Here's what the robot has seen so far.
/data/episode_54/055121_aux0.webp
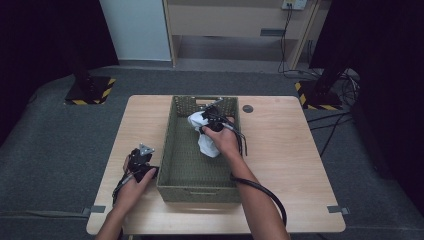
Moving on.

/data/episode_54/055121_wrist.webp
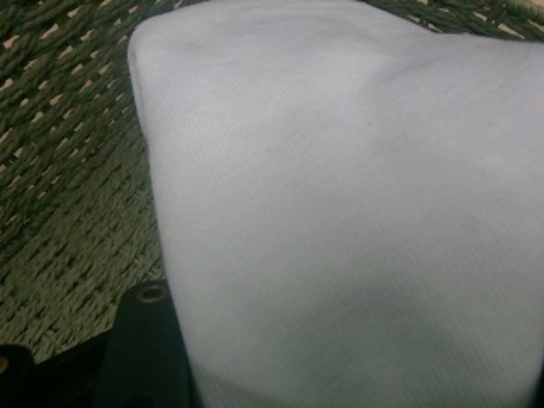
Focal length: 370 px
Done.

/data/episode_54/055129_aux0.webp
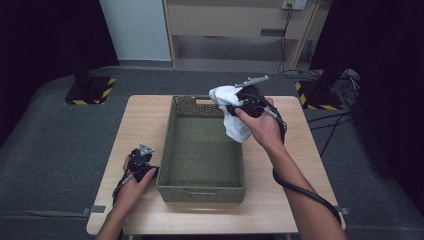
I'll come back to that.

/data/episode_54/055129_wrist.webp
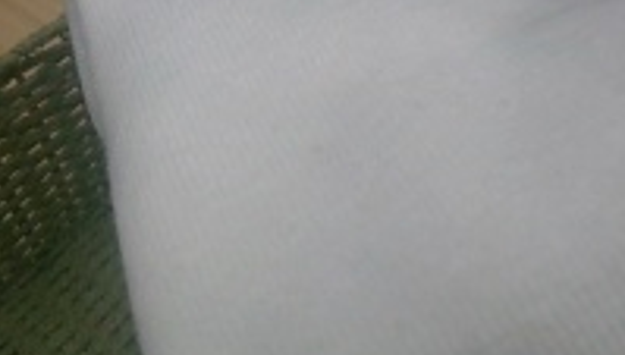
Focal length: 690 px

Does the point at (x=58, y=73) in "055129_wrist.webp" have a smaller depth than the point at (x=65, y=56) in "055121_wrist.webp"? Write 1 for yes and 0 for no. 0
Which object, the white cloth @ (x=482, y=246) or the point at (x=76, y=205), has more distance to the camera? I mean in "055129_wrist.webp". The point at (x=76, y=205).
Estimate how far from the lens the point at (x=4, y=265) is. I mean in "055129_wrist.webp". 34.5 centimetres.
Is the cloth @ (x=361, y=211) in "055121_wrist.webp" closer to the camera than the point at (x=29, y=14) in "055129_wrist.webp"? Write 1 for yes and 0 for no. 1
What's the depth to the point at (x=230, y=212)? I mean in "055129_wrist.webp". 6.1 centimetres.
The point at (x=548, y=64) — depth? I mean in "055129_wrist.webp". 5.8 centimetres.
